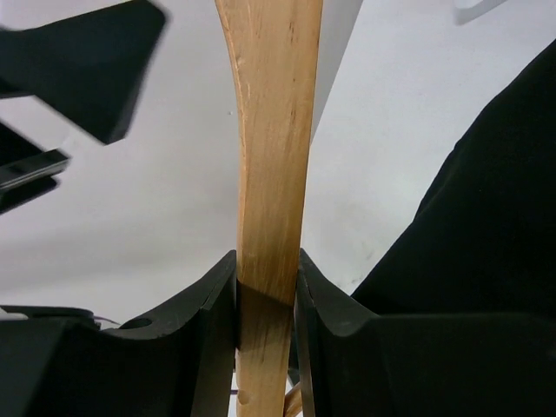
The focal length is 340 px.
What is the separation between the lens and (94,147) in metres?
0.630

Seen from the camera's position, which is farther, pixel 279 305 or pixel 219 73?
pixel 219 73

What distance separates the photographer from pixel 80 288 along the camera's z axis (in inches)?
28.42

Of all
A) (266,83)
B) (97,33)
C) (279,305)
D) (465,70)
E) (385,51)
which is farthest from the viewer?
(385,51)

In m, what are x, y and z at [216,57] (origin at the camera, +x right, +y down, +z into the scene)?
(-0.120, -0.293, 0.653)

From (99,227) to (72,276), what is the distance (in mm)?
123

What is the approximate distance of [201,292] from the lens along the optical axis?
0.314 feet

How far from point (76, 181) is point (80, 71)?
555 millimetres

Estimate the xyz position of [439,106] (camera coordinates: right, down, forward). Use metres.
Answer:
(0.202, -0.133, 0.432)

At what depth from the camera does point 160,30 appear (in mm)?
162

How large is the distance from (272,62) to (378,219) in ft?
1.436

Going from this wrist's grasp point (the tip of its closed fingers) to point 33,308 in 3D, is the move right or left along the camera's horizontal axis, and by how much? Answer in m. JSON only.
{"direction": "left", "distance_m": 0.321}

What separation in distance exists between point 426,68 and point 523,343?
20.06 inches

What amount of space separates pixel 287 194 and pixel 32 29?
157mm

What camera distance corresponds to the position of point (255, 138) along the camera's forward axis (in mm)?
90

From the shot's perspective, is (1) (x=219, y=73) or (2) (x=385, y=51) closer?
(2) (x=385, y=51)

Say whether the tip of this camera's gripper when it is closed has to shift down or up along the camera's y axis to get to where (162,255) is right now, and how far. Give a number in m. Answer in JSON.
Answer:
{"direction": "down", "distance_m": 0.081}

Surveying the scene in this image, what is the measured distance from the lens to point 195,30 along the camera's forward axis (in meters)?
0.623

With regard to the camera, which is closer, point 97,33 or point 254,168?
point 254,168

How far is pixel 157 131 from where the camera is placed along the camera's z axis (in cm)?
66.4

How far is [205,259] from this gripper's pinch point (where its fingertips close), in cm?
69.1

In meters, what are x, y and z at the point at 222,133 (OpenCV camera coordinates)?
(-0.118, -0.161, 0.713)

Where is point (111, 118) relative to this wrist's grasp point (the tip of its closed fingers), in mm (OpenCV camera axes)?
(-84, -68, 32)

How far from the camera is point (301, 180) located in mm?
97

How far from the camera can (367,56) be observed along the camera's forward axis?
58.9 centimetres

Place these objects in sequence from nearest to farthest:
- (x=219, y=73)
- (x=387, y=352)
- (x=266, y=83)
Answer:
(x=387, y=352) → (x=266, y=83) → (x=219, y=73)

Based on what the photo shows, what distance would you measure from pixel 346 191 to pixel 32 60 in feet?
1.542
